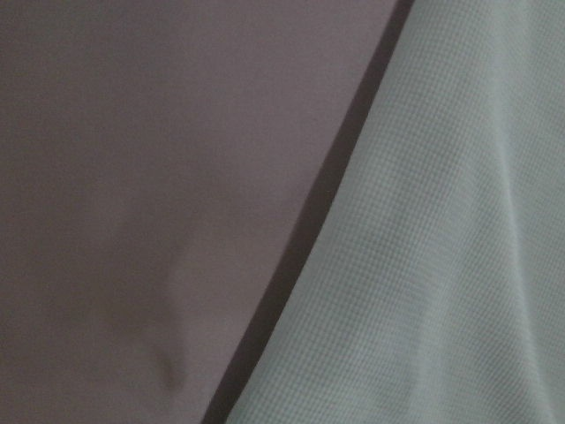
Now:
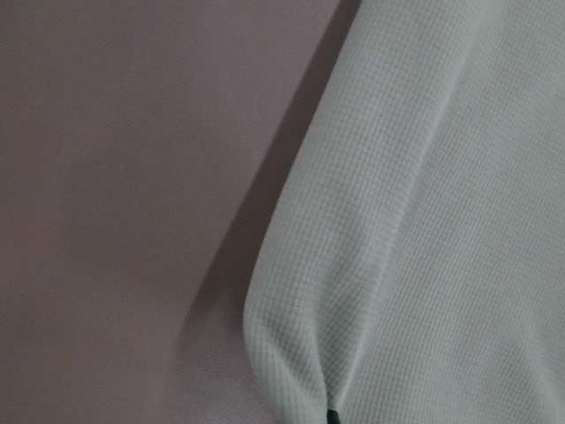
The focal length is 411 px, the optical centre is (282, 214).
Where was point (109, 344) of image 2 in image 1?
out of view
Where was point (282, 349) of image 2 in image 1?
out of view
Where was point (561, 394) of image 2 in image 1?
out of view
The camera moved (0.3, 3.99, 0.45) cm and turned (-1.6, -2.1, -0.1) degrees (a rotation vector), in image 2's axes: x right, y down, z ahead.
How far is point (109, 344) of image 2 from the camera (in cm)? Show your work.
In image 1: out of view, so can't triangulate
Depth by eye ≈ 15.6 cm
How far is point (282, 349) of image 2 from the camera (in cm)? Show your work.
In image 1: out of view, so can't triangulate
Depth by eye ≈ 14.5 cm
